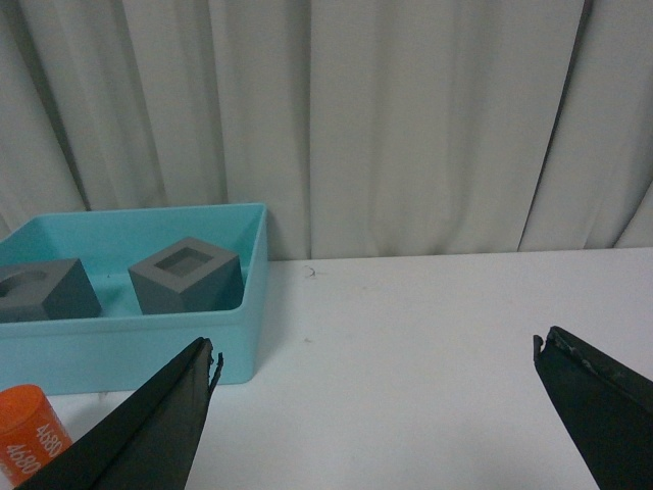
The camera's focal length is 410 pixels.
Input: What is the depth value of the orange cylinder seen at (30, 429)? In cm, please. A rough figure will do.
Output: 30 cm
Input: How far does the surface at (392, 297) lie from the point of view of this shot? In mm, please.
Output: 542 mm
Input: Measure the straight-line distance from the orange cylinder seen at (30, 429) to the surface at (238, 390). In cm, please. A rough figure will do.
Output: 18 cm
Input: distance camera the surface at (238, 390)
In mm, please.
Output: 418 mm
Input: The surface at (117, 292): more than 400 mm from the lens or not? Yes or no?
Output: Yes
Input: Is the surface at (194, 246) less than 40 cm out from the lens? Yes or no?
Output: No
